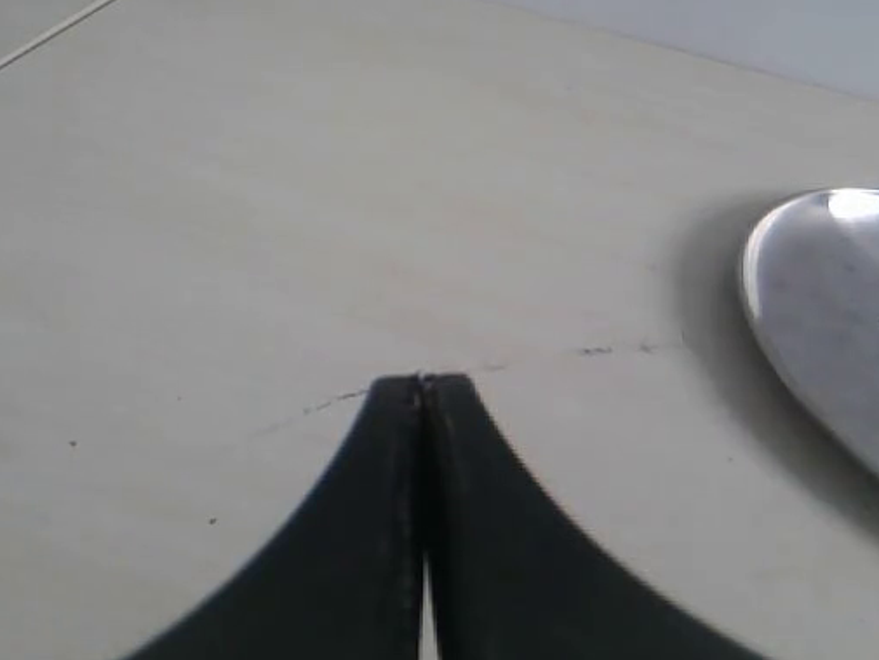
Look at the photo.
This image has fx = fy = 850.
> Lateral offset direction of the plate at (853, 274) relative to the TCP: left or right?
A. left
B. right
B.
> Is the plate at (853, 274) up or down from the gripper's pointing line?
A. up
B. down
B.
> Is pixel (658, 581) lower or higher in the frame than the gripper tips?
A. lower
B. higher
A.
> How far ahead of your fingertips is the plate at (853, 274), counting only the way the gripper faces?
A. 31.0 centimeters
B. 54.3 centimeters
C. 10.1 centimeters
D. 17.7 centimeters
A.
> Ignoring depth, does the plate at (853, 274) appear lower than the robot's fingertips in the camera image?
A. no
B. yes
A.
